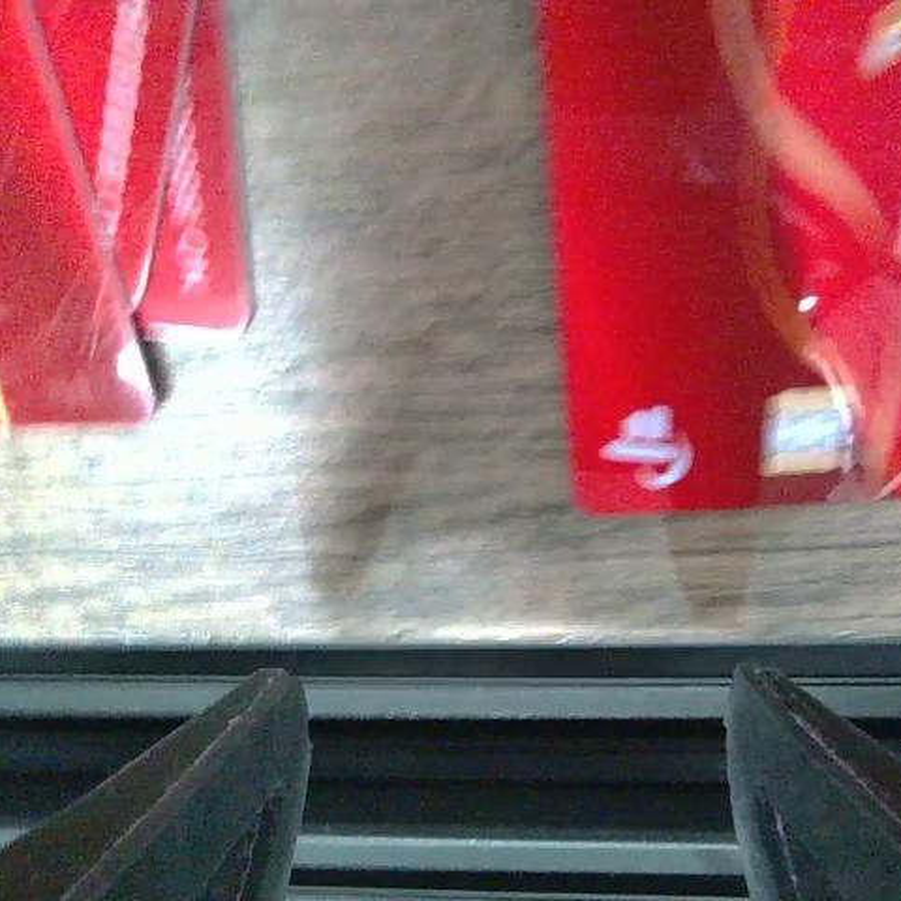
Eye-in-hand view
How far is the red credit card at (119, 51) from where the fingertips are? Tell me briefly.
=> Around 8.5 centimeters, I'd say.
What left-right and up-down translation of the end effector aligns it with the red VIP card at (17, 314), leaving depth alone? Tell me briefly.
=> The offset is 5.6 centimeters left and 5.1 centimeters up.
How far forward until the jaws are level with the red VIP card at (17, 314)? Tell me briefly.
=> 0.7 centimeters or so.
